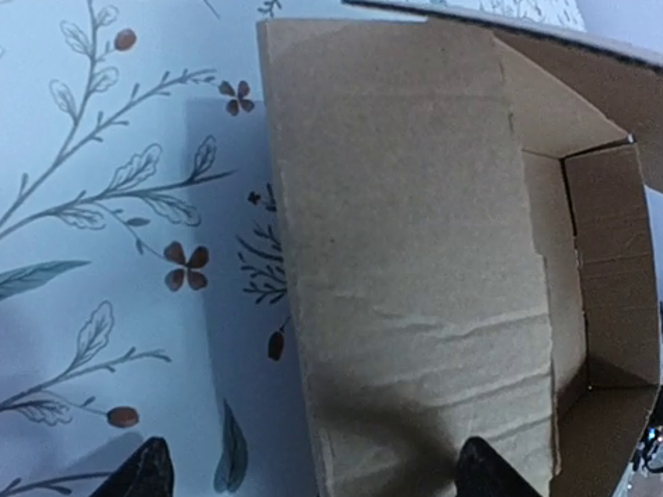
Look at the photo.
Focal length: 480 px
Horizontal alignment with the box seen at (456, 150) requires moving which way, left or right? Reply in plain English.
Right.

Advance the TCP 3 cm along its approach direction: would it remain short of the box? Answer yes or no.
yes

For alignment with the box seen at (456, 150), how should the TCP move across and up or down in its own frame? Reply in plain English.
Move the gripper 3.5 cm to the right and 5.5 cm up.

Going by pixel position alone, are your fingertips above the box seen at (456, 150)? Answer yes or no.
No.

